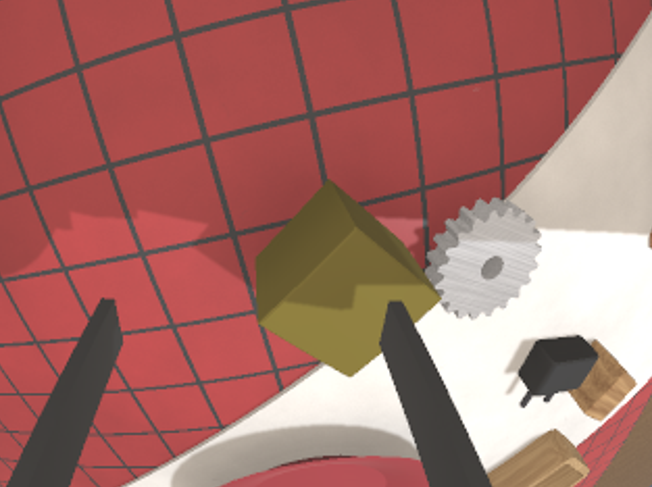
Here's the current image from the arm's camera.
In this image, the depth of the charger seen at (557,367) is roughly 17 cm.
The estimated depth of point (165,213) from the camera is 13 cm.
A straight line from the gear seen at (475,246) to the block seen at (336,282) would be 6 cm long.
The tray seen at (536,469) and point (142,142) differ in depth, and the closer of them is point (142,142).
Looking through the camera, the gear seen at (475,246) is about 14 cm away.
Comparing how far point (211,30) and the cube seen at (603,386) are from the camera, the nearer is point (211,30).
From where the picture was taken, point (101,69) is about 10 cm away.
